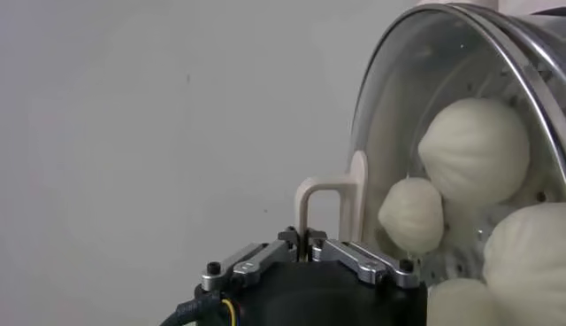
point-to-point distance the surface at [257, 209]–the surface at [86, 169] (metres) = 0.301
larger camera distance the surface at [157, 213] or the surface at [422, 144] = surface at [157, 213]
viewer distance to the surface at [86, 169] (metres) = 0.493
